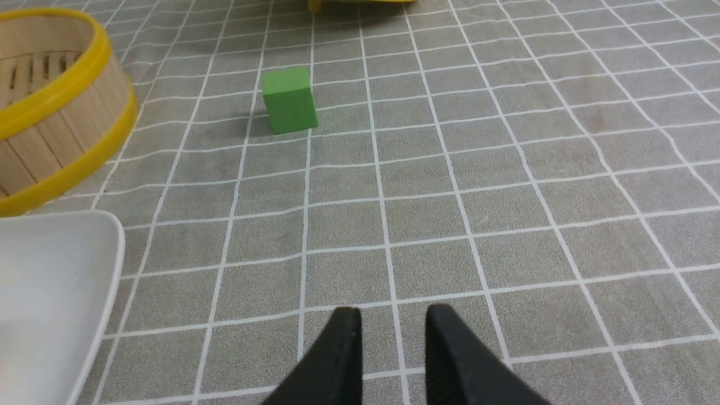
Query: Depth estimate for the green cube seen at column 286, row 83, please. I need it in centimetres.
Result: Close to 38.8 centimeters.
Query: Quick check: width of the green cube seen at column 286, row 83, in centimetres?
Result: My estimate is 3.5 centimeters.
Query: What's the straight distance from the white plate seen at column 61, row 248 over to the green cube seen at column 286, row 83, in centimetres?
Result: 18.8 centimeters or so.
